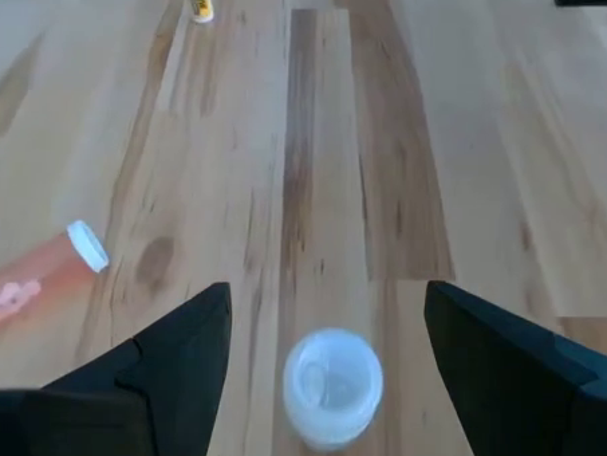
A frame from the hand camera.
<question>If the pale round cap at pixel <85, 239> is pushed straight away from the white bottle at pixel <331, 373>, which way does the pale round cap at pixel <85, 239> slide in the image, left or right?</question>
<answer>left</answer>
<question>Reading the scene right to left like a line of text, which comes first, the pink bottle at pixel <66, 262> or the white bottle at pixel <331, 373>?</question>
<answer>the white bottle</answer>
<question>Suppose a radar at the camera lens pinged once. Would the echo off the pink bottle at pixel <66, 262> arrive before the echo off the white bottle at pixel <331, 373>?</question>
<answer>no</answer>
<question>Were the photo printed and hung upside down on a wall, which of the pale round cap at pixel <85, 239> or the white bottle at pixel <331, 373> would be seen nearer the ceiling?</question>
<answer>the white bottle</answer>
